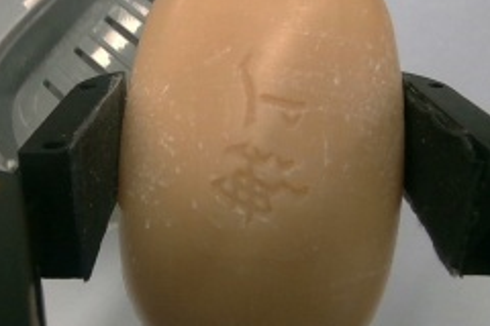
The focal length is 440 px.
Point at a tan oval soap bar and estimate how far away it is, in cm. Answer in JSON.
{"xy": [262, 147], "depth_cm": 7.8}
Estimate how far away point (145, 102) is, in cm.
8.8
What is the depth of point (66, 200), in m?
0.07
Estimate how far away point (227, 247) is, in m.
0.08
